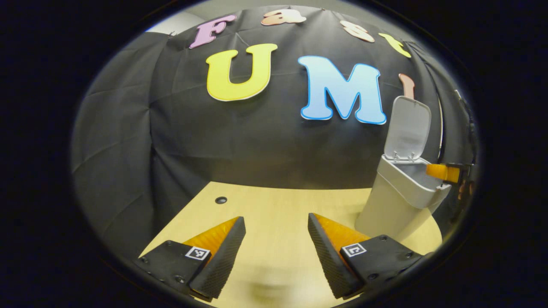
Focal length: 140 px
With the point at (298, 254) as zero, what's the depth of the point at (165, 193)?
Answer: Roughly 38.4 cm.
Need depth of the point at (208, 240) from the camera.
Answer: Roughly 8.4 cm.
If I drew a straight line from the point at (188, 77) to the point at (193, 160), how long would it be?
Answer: Roughly 50.6 cm.
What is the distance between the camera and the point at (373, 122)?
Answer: Roughly 44.6 cm.
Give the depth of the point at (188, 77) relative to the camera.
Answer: Roughly 48.7 cm.
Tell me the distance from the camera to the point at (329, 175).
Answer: Roughly 57.5 cm.
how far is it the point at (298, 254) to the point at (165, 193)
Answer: Roughly 90.0 cm.
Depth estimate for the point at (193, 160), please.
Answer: Roughly 63.9 cm.
